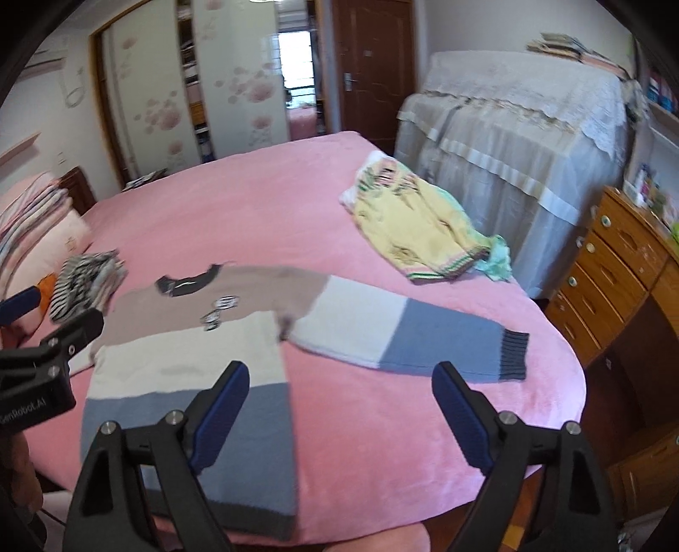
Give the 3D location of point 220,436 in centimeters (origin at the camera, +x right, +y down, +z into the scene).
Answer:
(-4.3, 5.2, 7.6)

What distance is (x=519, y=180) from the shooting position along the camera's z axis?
80.7 cm

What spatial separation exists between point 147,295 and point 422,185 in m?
0.757

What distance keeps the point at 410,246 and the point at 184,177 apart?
1.396m

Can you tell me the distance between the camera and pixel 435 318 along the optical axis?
0.401 m

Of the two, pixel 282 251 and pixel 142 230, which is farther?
pixel 142 230

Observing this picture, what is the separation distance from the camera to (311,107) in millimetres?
1931

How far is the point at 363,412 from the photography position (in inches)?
12.27

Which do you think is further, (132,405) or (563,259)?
(563,259)

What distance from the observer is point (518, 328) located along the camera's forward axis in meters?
0.371

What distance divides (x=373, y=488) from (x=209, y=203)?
0.983m

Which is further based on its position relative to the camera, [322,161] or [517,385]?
[322,161]

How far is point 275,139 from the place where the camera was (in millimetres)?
1923

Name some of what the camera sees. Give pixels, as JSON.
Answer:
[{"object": "wooden drawer chest", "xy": [615, 272]}]

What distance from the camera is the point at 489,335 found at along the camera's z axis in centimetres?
35.8

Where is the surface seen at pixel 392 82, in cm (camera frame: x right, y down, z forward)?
(57.7, -233.5, 214.6)

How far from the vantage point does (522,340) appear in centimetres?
33.2

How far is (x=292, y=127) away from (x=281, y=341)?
2170 mm
